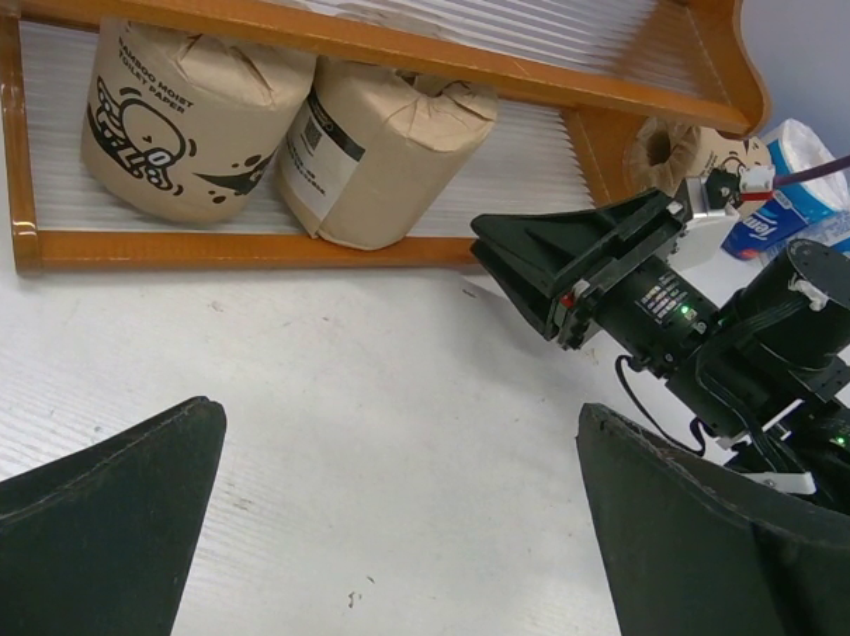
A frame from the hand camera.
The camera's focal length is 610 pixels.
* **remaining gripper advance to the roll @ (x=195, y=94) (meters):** 0.175
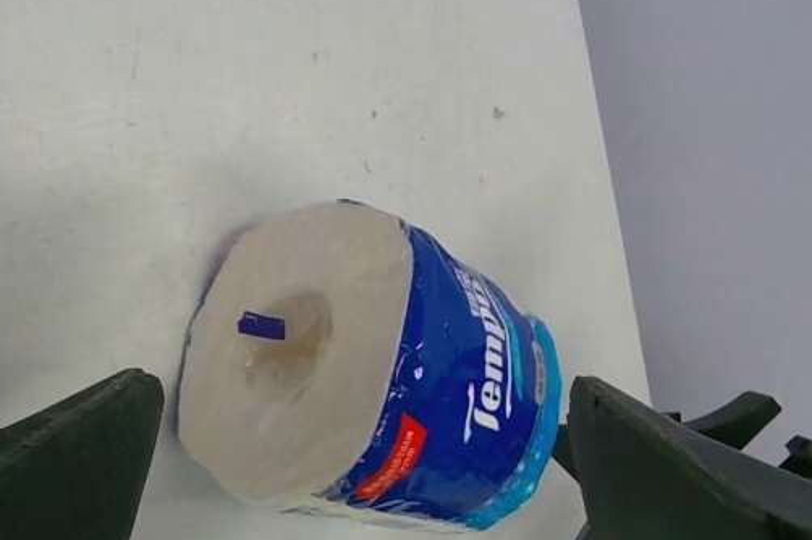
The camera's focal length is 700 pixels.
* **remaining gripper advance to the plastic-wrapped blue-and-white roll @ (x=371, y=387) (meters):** 0.029
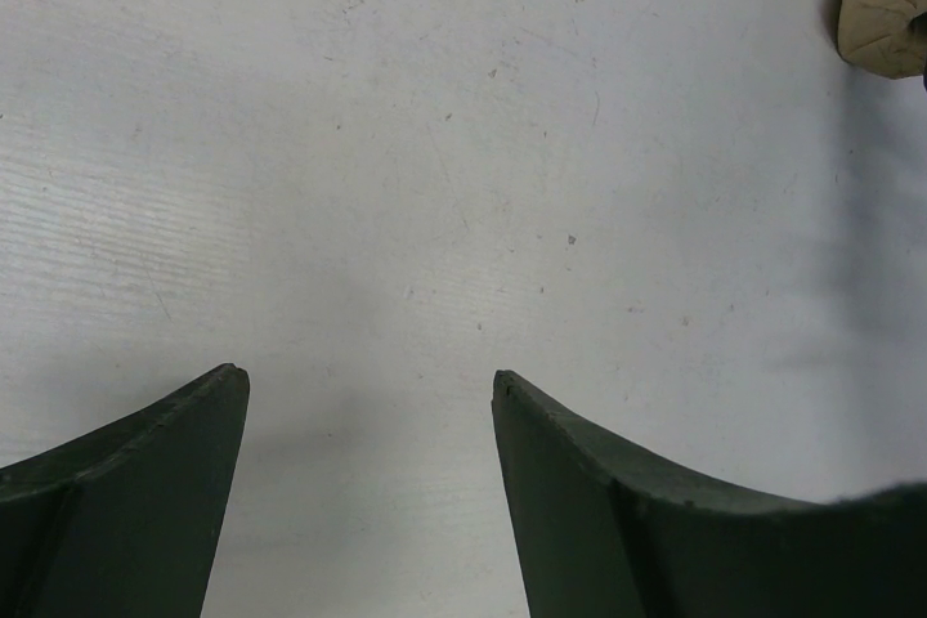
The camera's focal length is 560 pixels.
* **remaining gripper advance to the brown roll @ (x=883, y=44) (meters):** 0.290
